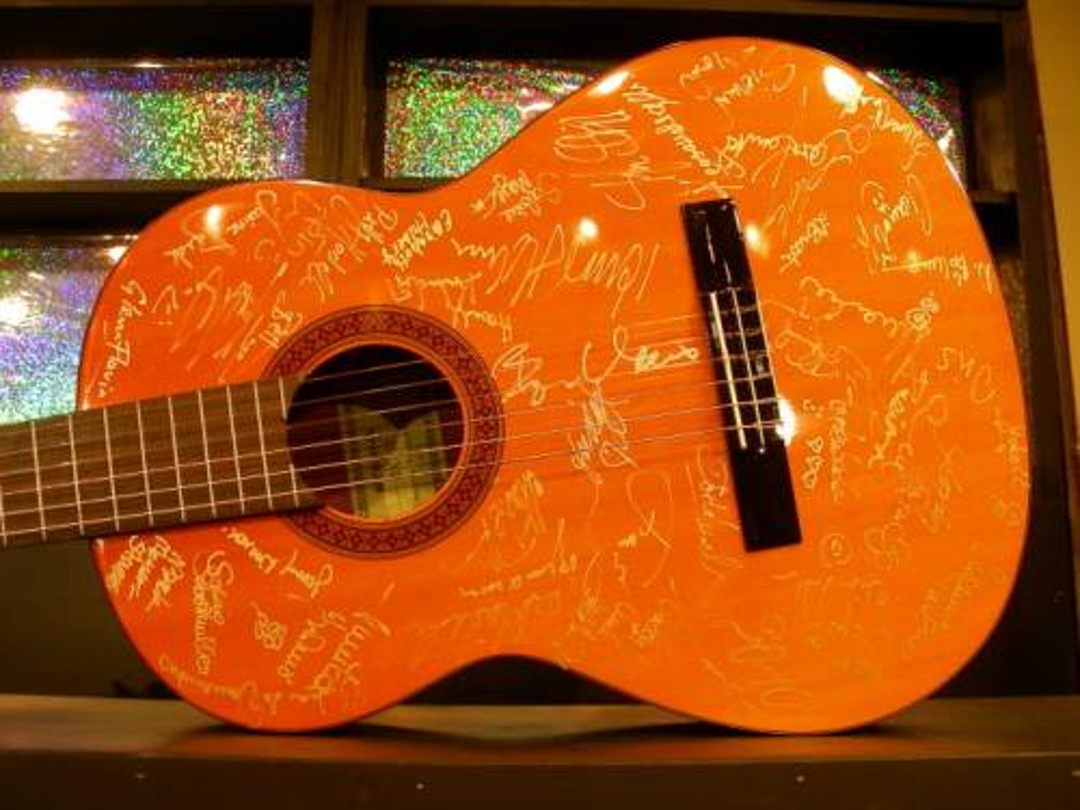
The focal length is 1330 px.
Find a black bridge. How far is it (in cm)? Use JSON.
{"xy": [744, 376], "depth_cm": 66.1}
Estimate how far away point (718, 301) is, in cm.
66.8
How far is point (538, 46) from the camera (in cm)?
101.6
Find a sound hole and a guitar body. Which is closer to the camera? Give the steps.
Sound hole: pixel (376, 433), depth ≈ 73.7 cm
Guitar body: pixel (592, 415), depth ≈ 67.0 cm
Comparison: 67.0 < 73.7
Closer: guitar body
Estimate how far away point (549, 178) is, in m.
0.690
